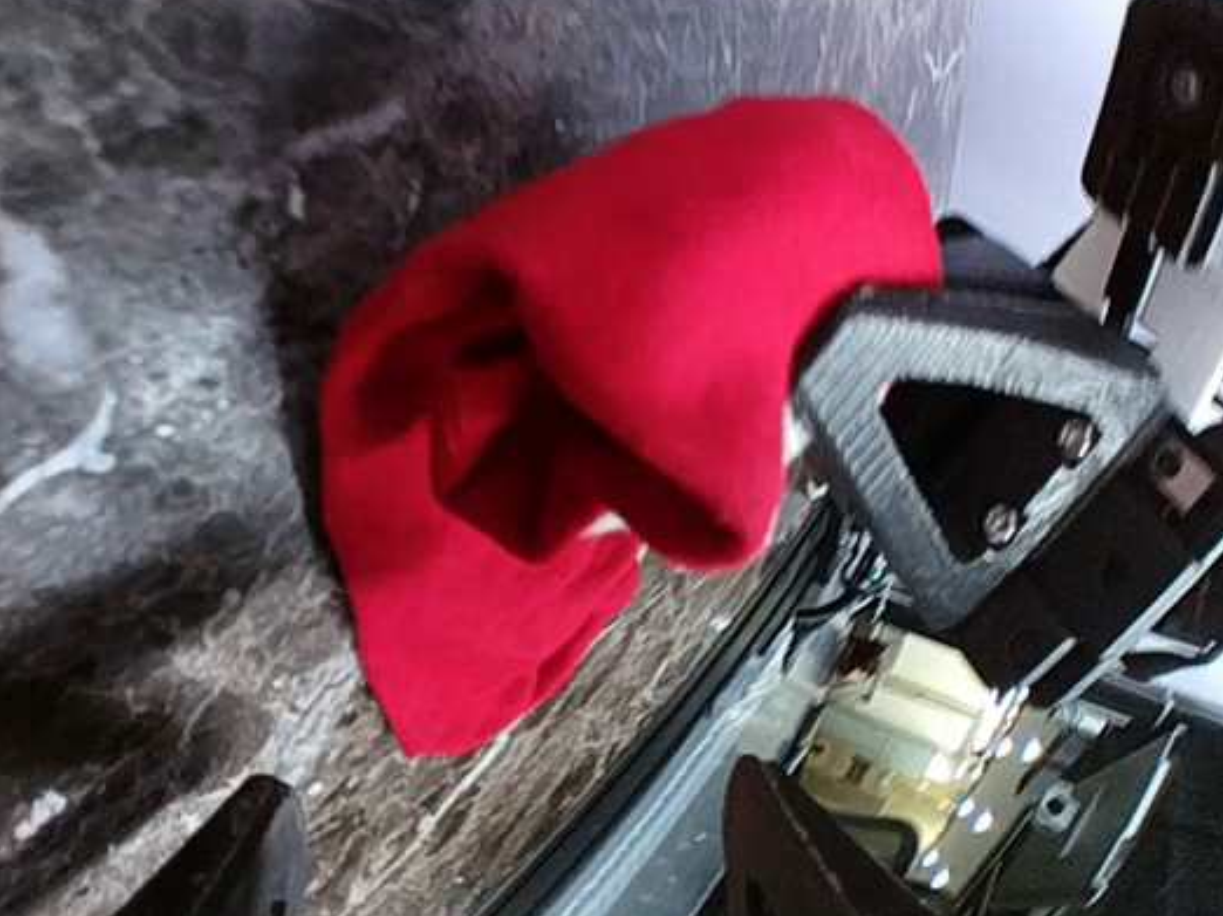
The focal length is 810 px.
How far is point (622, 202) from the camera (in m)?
0.082
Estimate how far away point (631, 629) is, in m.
0.213
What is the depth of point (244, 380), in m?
0.087
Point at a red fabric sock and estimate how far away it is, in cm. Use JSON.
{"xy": [577, 359], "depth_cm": 7.7}
